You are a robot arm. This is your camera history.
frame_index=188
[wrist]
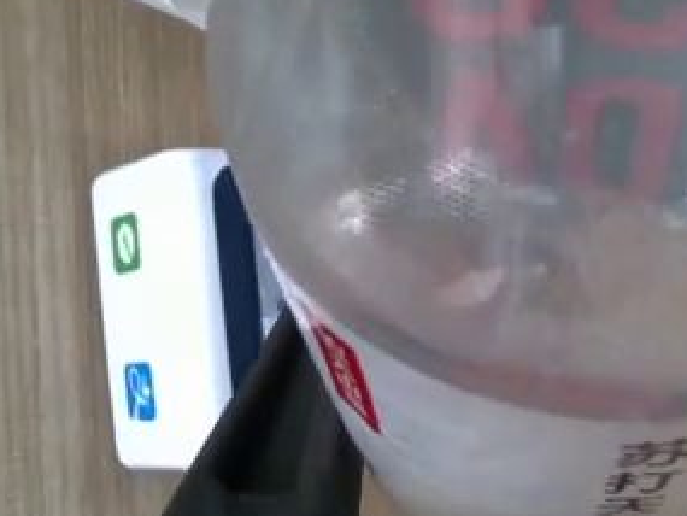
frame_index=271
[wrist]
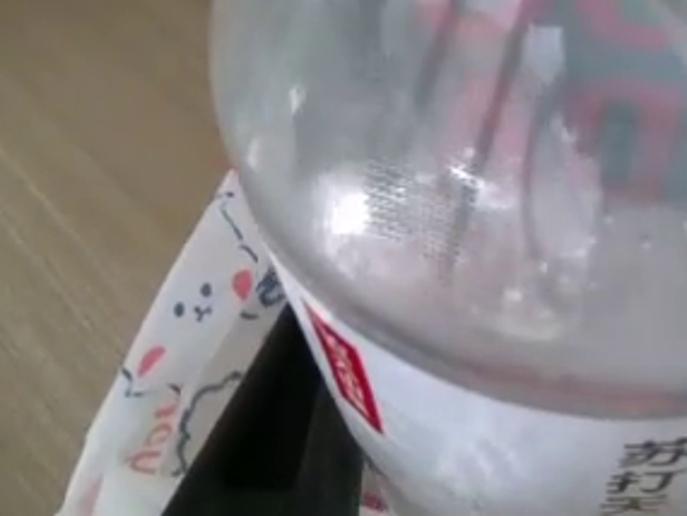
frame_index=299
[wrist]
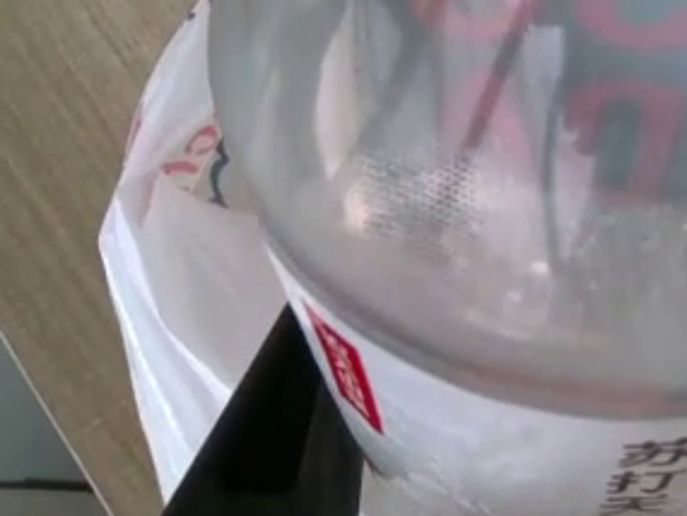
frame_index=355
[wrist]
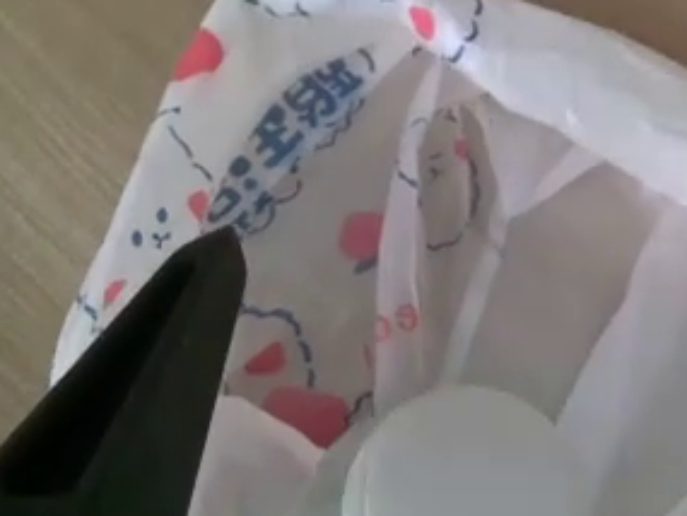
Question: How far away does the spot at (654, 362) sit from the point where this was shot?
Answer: 32.6 cm

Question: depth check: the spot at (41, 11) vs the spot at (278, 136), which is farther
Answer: the spot at (41, 11)

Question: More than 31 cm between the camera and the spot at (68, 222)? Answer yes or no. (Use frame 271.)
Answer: yes

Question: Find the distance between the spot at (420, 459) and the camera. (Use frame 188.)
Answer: 7.8 cm

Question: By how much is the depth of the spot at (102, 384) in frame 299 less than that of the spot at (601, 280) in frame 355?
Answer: 9.9 cm

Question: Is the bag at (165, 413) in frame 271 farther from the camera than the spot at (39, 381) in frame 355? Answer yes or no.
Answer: no

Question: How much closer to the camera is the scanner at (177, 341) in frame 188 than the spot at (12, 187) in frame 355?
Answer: 12.5 cm

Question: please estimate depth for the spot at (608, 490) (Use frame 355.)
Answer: 29.7 cm

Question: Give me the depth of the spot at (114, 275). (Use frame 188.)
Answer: 27.1 cm

